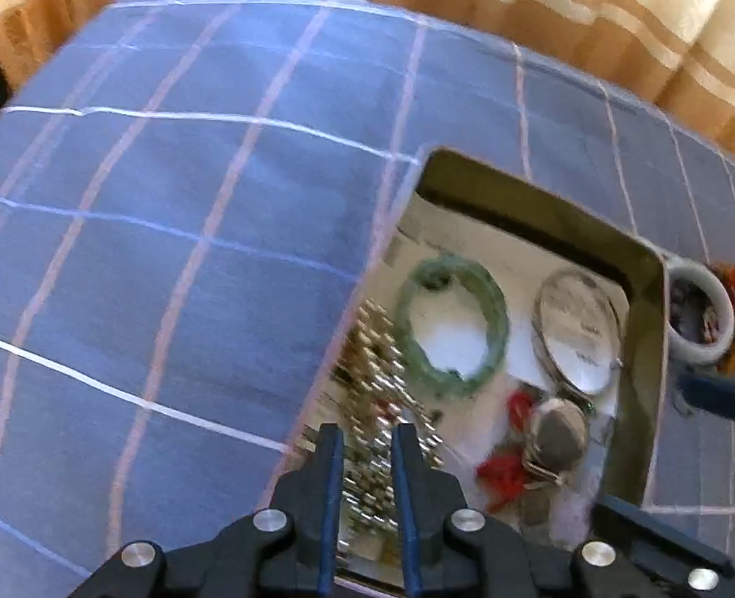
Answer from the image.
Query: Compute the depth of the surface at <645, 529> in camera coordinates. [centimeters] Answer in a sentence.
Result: The image puts the surface at <645, 529> at a depth of 9.2cm.
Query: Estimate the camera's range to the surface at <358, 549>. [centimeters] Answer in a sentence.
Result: The scene depth at the surface at <358, 549> is 16.0cm.
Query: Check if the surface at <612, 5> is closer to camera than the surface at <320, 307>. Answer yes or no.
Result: no
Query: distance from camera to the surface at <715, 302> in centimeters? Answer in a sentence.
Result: The surface at <715, 302> lies at roughly 22.8cm from the camera.
